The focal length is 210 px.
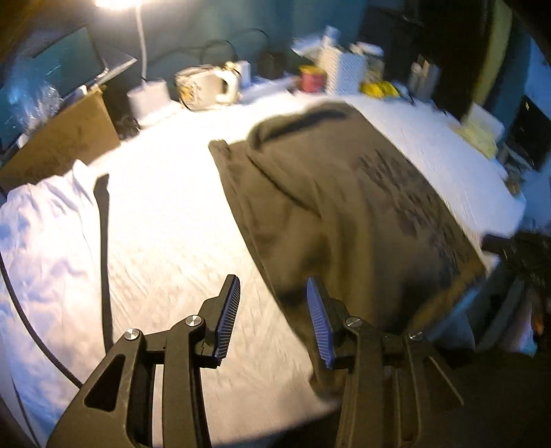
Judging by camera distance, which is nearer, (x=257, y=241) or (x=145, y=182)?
(x=257, y=241)

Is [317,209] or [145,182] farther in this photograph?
[145,182]

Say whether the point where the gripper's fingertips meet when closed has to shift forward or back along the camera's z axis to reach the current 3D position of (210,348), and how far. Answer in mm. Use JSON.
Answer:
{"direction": "back", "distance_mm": 66}

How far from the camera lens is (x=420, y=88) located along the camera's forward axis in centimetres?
43.5

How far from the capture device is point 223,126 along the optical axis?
0.32 meters

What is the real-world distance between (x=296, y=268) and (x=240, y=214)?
0.08 m

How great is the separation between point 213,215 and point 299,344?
5.98 inches

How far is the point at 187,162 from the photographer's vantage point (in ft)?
0.88

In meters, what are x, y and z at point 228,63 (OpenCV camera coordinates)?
(-0.085, -0.313, 0.308)

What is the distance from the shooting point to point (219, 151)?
26.3 cm

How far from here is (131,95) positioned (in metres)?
0.29

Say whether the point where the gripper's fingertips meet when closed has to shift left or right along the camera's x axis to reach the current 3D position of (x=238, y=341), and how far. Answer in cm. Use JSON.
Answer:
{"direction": "left", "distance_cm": 2.8}

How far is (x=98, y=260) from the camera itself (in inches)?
6.66

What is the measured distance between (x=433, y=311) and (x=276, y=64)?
51.3 cm

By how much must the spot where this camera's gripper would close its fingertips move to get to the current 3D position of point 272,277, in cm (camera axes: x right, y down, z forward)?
(0.0, 0.5, 3.8)

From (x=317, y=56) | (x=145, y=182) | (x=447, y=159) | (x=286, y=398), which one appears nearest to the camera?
(x=286, y=398)

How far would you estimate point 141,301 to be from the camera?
0.16 meters

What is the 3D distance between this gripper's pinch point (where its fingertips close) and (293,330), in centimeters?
5.9

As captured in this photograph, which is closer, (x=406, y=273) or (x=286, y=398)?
(x=286, y=398)

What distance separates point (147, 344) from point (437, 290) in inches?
8.89

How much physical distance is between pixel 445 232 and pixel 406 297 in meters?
0.14

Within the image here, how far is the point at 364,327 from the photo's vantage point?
0.07 m

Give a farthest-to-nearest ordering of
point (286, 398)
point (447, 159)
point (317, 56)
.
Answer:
point (317, 56) > point (447, 159) > point (286, 398)

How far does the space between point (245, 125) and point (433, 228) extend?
1.053 ft

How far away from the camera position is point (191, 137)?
11.99 inches

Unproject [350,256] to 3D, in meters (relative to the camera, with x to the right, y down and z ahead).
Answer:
(0.063, 0.022, 0.165)

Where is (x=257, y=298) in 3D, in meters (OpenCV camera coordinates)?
(-0.014, 0.059, 0.175)
